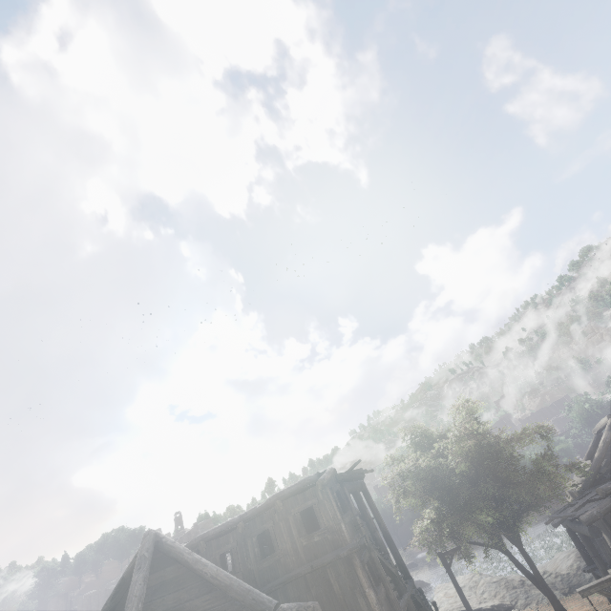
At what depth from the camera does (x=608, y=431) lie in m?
20.1

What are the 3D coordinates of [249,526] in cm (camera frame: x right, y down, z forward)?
(-262, 1036, 1432)

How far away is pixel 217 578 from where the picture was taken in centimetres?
933

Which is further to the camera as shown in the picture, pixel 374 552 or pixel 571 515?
pixel 571 515

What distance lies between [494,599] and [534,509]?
34.0ft

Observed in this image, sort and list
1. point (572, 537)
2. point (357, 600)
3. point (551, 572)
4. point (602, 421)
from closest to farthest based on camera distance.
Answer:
point (357, 600) → point (572, 537) → point (602, 421) → point (551, 572)

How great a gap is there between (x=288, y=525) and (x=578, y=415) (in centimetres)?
5946

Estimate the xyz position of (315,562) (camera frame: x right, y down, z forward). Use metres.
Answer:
(0.41, 10.59, 12.58)

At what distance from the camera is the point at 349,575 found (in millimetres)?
12016

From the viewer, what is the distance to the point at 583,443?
53.4 m

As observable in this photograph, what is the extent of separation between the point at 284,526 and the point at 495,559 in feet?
146

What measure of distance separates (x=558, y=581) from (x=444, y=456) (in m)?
12.1

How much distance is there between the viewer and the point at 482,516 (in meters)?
19.6

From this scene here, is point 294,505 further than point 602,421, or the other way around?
point 602,421

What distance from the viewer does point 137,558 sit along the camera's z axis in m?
9.77

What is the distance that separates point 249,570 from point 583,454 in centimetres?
7719

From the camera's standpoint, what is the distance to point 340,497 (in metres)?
14.8

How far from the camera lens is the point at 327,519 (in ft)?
43.2

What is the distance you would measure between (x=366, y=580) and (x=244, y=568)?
544 centimetres

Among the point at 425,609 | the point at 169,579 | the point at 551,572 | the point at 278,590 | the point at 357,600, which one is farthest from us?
the point at 551,572

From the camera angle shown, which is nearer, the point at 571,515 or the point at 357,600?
the point at 357,600

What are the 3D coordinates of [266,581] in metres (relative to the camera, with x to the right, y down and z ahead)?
(-1.65, 11.80, 13.04)

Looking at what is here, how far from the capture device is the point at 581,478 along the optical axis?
835 inches
